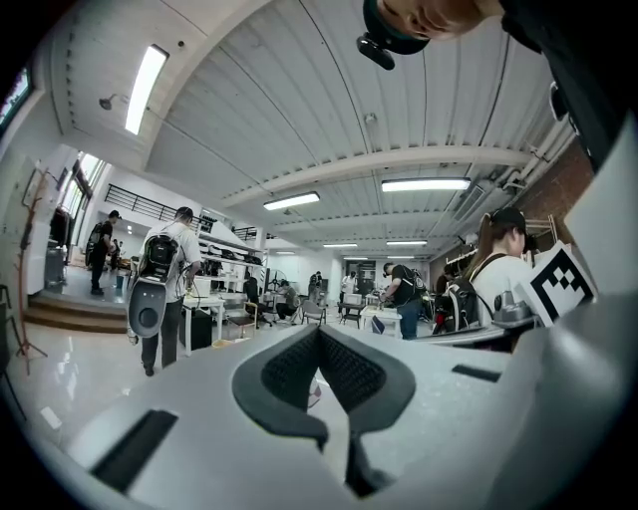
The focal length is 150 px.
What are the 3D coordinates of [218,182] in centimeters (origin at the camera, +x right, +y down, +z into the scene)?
(-201.7, -139.6, 253.5)

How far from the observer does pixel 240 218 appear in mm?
3843

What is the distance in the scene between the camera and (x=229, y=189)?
282.0cm

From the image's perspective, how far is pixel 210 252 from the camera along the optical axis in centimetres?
268.0

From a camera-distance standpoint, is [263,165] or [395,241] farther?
[395,241]

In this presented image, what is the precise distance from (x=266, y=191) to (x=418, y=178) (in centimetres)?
246.6

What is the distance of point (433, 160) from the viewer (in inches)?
55.92

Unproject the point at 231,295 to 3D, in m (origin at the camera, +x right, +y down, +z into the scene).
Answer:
(-2.218, 1.112, 3.423)

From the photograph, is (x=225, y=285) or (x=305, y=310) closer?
(x=305, y=310)

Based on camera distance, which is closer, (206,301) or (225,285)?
(206,301)

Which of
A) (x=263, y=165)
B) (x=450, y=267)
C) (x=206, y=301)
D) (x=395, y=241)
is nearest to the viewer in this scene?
(x=206, y=301)

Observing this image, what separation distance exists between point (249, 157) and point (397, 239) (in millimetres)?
5044

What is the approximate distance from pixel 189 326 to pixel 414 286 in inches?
125.75

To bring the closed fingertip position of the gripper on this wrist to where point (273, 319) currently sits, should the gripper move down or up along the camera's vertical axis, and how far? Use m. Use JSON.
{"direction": "down", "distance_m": 1.809}

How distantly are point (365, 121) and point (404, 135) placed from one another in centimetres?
52.0

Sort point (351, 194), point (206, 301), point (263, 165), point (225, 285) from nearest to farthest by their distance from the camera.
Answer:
point (206, 301), point (263, 165), point (351, 194), point (225, 285)

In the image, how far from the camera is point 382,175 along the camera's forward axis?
2.169 m

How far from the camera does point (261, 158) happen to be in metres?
1.982

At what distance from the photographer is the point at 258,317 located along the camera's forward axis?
11.123 feet

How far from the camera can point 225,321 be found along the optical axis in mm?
2911

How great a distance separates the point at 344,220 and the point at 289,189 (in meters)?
1.749

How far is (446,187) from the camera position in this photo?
1.579 m

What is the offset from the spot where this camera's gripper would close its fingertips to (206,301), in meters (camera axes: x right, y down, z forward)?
(-1.557, 0.634, 1.625)

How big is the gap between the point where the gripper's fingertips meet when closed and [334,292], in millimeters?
5411

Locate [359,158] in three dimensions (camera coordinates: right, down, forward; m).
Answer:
(0.551, -1.272, 1.816)

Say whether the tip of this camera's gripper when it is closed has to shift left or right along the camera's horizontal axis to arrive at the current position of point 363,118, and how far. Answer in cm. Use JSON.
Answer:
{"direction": "right", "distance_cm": 47.1}

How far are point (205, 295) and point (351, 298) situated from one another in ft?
10.569
